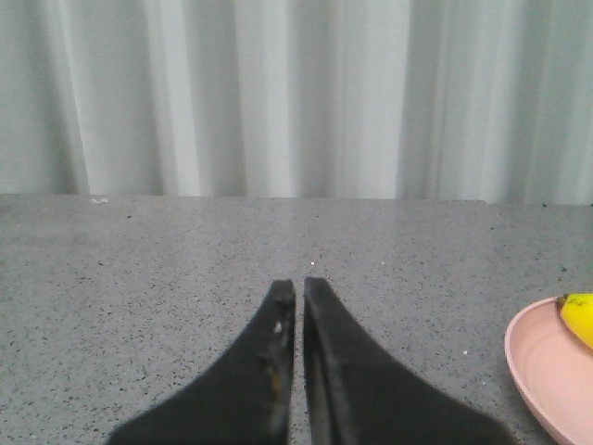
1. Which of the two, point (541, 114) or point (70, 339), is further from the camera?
Point (541, 114).
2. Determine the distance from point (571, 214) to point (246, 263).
0.433 m.
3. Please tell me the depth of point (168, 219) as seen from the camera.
0.617 m.
